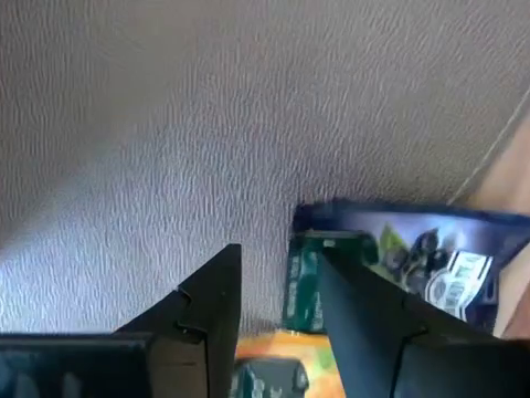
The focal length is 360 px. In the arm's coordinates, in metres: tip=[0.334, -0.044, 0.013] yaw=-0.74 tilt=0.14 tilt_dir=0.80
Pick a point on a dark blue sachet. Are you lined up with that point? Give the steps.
Dark blue sachet: pixel (417, 260)
Where the gripper would land: (286, 260)
Error right in the picture ≈ 0.042 m
Error up in the picture ≈ 0.000 m
Picture right, in the arm's axes = (cos(yaw), sin(yaw)) = (cos(-0.74), sin(-0.74)) = (0.738, -0.674)
Picture up, in the arm's axes = (-sin(yaw), cos(yaw)) = (0.674, 0.738)
Move = error right × picture right + error up × picture up = 0.042 × (0.738, -0.674) + 0.000 × (0.674, 0.738) = (0.031, -0.028) m
Goal = tip + move = (0.334, -0.044) + (0.031, -0.028) = (0.365, -0.072) m
Distance to move = √(0.031² + (-0.028)²) = 0.042 m
Lined up (within 0.02 m)? 0.042 ≥ 0.02, so no
